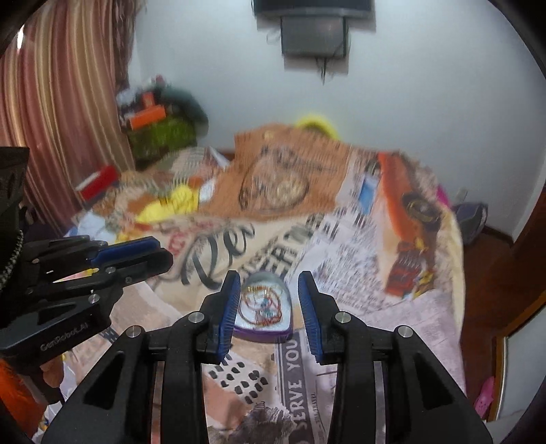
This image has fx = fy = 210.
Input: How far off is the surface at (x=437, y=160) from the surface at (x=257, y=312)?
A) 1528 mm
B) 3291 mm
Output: A
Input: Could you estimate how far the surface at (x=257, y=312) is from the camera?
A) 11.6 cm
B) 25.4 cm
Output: B
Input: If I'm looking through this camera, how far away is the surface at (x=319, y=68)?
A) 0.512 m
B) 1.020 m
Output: B
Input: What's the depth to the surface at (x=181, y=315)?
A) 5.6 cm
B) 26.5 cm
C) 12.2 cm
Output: B
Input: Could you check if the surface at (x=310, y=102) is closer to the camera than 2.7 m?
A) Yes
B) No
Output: A
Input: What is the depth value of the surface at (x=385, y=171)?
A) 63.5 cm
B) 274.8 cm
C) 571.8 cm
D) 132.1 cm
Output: A
